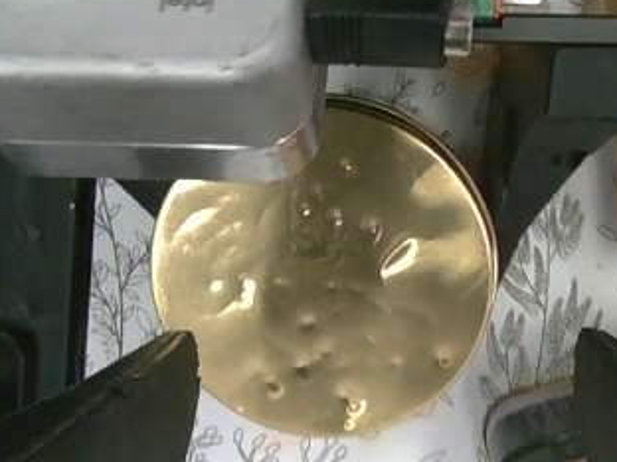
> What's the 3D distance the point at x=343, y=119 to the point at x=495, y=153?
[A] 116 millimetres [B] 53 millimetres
[B]
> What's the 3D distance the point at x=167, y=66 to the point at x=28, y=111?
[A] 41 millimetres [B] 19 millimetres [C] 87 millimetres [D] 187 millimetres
[B]
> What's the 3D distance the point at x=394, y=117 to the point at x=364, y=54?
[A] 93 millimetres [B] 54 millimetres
[A]
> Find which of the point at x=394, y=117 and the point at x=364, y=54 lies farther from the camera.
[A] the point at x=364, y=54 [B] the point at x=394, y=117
[B]
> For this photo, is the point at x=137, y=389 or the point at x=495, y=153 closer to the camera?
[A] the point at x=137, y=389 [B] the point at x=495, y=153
[A]
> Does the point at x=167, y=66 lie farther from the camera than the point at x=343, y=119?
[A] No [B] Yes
[A]
